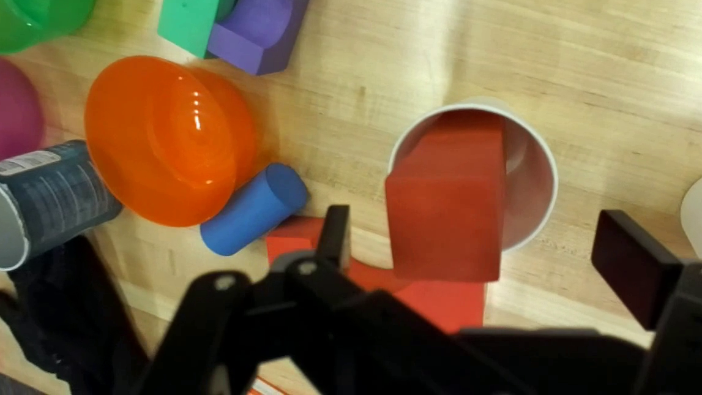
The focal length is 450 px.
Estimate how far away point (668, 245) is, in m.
0.29
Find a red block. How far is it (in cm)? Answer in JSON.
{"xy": [443, 223], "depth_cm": 14.8}
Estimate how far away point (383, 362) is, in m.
0.08
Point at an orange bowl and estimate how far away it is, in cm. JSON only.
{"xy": [164, 144], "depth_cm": 35.2}
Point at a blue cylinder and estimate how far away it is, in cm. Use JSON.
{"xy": [254, 207], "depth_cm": 30.9}
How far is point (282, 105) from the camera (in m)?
0.33
